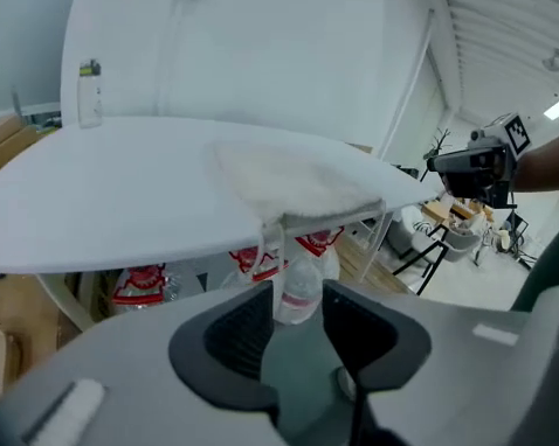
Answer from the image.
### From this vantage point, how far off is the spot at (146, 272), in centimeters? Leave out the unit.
37

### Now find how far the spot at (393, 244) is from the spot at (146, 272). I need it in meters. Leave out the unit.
2.37

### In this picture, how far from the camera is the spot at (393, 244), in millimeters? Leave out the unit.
1975

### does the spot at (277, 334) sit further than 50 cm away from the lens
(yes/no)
yes

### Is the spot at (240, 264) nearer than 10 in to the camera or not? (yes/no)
no

